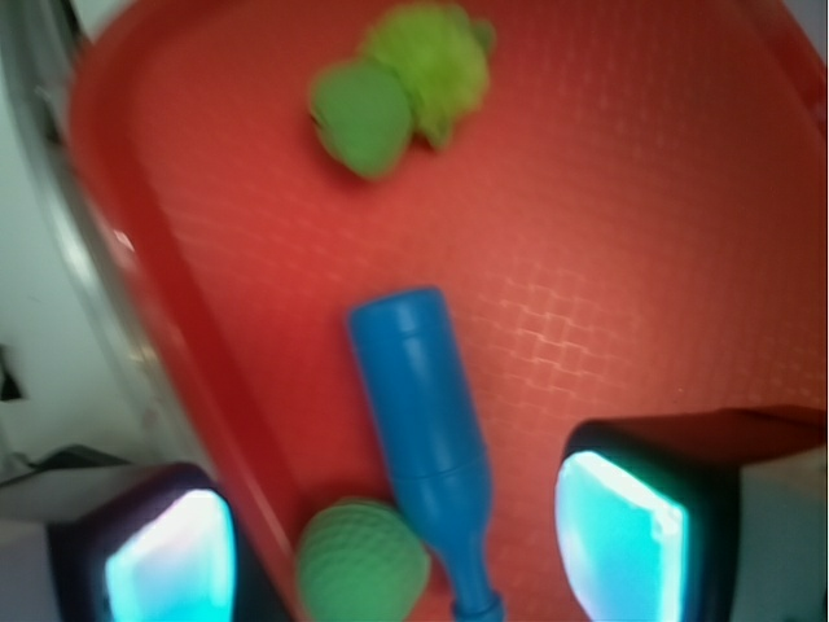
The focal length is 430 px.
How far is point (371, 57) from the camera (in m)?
0.129
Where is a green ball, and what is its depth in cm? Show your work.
Position in the image: (360, 560)
Edge pixels: (298, 560), (429, 560)
Size in the image = 429 − 298 = 131 px
Real size ≈ 3.9 cm
Distance from the camera = focal length × real size ÷ size in the image = 430 × 3.9 ÷ 131 = 12.8 cm
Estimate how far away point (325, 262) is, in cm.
15.5
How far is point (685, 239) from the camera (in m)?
0.153
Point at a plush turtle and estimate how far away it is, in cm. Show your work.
Position in the image: (419, 71)
Edge pixels: (364, 39), (451, 135)
Size in the image = √((451 − 364)² + (135 − 39)²) = 130 px
Real size ≈ 4.1 cm
Distance from the camera = focal length × real size ÷ size in the image = 430 × 4.1 ÷ 130 = 13.6 cm
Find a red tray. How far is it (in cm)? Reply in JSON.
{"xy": [617, 227], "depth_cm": 15.4}
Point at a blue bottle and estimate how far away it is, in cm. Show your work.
Position in the image: (404, 346)
Edge pixels: (388, 473), (484, 447)
Size in the image = √((484 − 388)² + (473 − 447)²) = 99 px
Real size ≈ 3.0 cm
Distance from the camera = focal length × real size ÷ size in the image = 430 × 3.0 ÷ 99 = 13.0 cm
